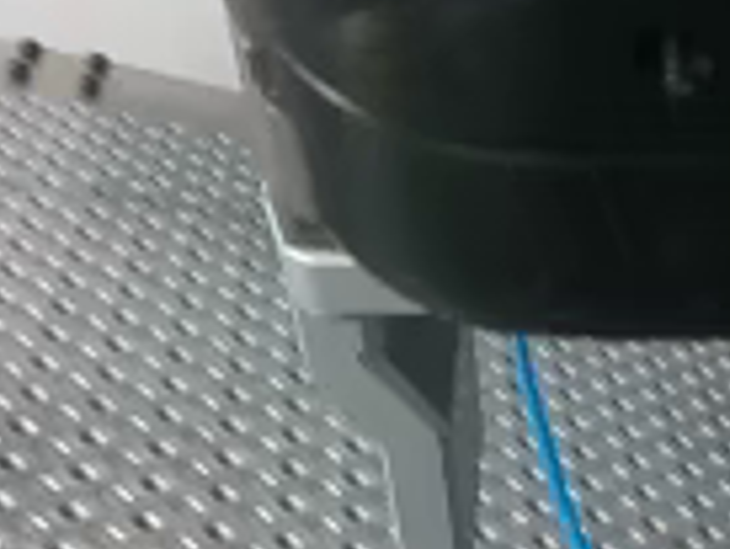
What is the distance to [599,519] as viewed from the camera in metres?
0.53

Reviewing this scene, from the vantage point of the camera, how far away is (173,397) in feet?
1.79

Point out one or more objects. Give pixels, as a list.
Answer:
- blue cable (578,530)

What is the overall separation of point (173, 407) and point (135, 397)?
0.044 ft

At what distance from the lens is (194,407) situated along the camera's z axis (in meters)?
0.54

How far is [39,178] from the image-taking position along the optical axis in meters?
0.68

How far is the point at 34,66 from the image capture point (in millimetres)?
789

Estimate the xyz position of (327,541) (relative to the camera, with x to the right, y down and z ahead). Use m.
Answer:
(-0.012, 0.079, 0.487)

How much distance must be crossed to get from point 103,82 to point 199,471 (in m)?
0.32

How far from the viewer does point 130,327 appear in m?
0.58

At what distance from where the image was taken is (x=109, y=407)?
0.53m

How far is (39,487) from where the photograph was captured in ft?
1.60

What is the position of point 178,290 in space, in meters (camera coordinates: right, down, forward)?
(-0.067, 0.007, 0.615)

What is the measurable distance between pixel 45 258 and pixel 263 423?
12.4 centimetres
